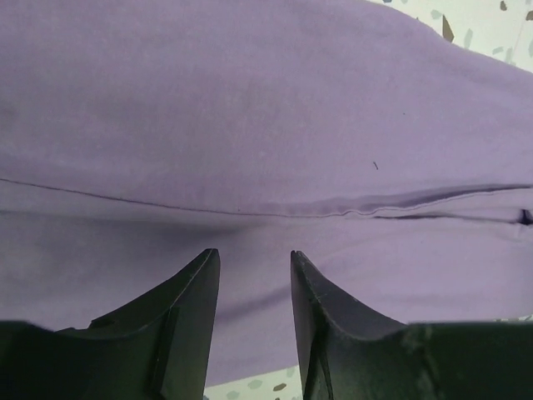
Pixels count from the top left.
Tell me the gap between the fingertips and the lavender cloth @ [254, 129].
Right now, the lavender cloth @ [254, 129] is 6.2 cm from the gripper tips.
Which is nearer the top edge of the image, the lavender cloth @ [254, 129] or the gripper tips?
The lavender cloth @ [254, 129] is closer to the top edge than the gripper tips.
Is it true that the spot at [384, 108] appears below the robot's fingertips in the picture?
No.
